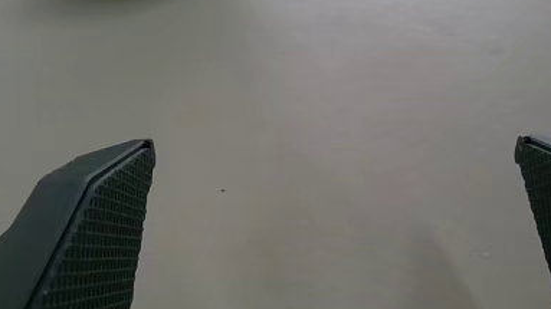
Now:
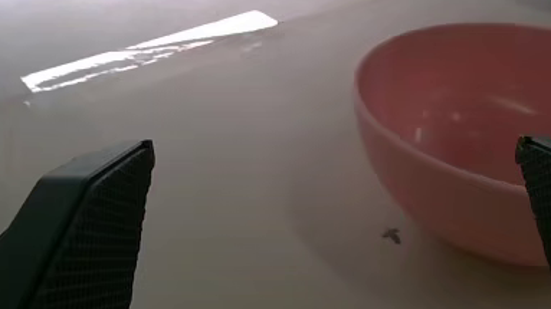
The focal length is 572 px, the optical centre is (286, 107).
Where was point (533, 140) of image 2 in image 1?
on the gripper
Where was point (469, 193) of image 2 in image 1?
out of view
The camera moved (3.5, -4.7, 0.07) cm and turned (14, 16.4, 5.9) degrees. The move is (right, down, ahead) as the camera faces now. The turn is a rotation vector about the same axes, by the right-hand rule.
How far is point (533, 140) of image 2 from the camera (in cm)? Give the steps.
In image 1: it moves with the camera, so can't triangulate
Estimated depth ≈ 9.9 cm
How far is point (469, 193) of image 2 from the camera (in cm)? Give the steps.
In image 1: out of view, so can't triangulate
Estimated depth ≈ 17.0 cm
